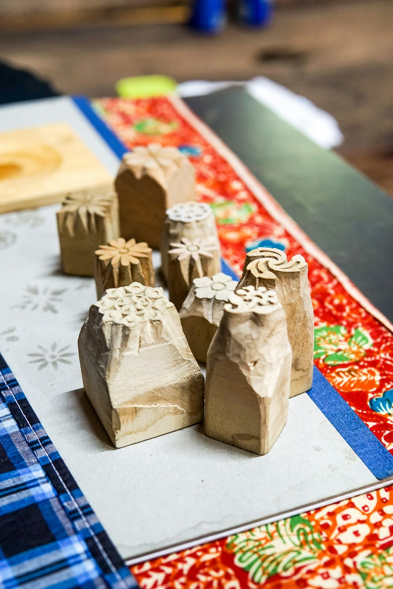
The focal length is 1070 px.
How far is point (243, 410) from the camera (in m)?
0.434
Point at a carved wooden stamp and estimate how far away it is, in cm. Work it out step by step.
Pixel: (249, 372)
Edges: (243, 449), (252, 286)
Size in pixels = sqrt((252 - 243)^2 + (449 - 286)^2) = 163 px
Actual size: about 6.5 cm
Depth = focal length * actual size / size in pixels = 1070 * 6.5 / 163 = 42.7 cm
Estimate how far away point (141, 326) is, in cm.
43.1
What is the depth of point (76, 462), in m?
0.445
